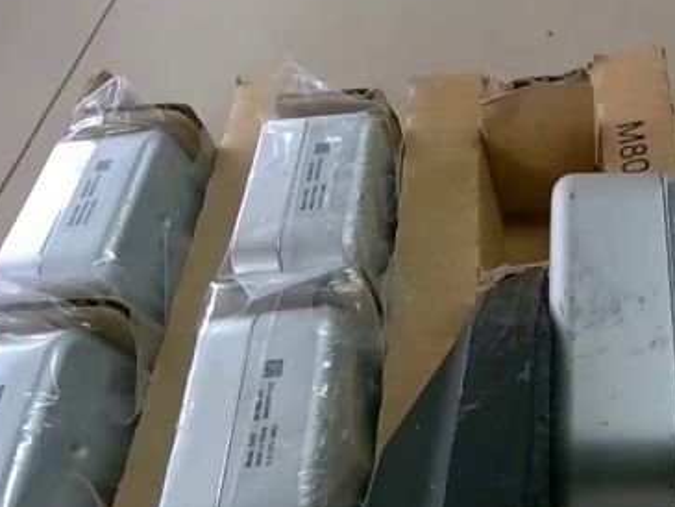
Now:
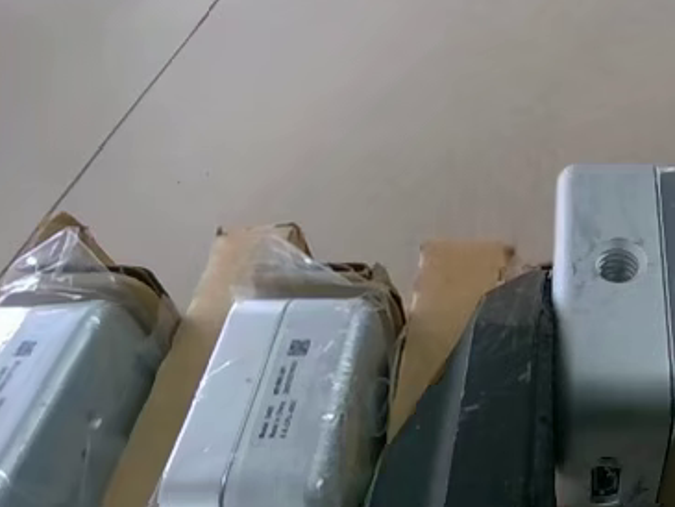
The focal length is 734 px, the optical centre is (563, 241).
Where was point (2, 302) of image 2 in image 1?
[75, 136]
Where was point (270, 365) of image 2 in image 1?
[302, 162]
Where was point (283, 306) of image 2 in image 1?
[304, 122]
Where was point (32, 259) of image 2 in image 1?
[93, 102]
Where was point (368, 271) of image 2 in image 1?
[370, 93]
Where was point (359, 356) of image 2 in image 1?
[371, 152]
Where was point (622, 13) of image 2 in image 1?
out of view
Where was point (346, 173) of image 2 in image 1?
[333, 40]
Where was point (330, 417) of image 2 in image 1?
[354, 192]
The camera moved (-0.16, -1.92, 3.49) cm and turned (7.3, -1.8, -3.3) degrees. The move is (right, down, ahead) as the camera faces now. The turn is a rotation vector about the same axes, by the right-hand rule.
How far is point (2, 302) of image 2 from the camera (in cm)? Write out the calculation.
Match in image 1: (75, 136)
Lens distortion: too large to triangulate
Depth by eye: about 12.6 cm
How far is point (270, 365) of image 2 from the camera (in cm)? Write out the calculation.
Match in image 1: (302, 162)
Lens distortion: small
With the camera's turn undone = (302, 162) rotated by (-7.3, 1.8, 3.3) degrees = (332, 242)
Shift in y = 242 - 365 = -123 px
Pixels from centre = 242 - 241 = 1 px
Depth = (focal length * move down - pixels from centre * move ahead) / shift = (734 * (-1.92) - 1 * 3.49) / (-123) = (-1409.28 - 3.49) / (-123) = -1412.77 / (-123) = 11.5 cm
